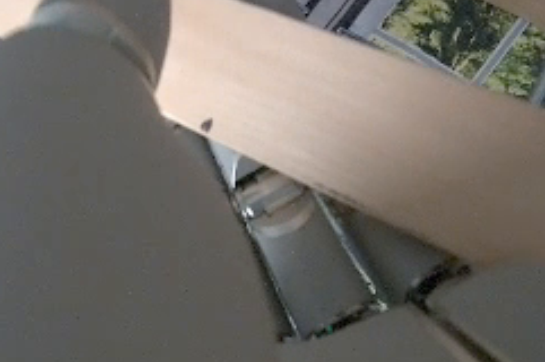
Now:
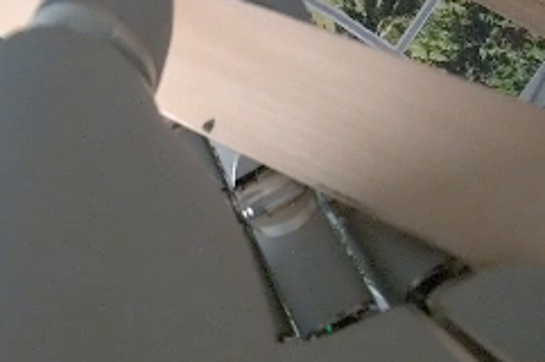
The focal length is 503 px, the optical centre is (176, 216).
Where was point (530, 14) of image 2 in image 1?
out of view
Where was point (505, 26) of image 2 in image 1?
out of view
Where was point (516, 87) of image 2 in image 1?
out of view
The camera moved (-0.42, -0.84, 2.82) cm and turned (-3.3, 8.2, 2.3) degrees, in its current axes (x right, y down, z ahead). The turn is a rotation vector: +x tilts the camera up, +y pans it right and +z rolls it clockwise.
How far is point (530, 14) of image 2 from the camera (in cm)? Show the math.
Match in image 1: out of view, so can't triangulate
Estimated depth ≈ 47.3 cm
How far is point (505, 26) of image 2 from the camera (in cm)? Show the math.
Match in image 1: out of view, so can't triangulate
Estimated depth ≈ 49.9 cm
